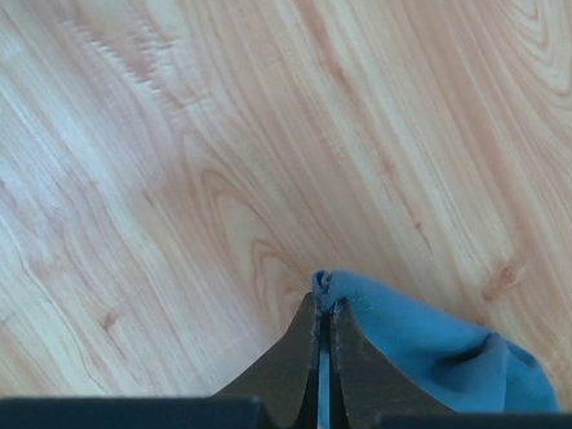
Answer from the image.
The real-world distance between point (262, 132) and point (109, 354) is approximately 13.1 centimeters.
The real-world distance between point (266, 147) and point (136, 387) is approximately 13.4 centimeters.
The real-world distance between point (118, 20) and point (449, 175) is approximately 18.5 centimeters.
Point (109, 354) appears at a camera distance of 24.4 centimeters.
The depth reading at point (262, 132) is 25.5 centimeters.
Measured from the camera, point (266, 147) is 25.6 centimeters away.
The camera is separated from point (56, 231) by 23.5 centimeters.
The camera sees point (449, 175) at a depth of 28.2 centimeters.
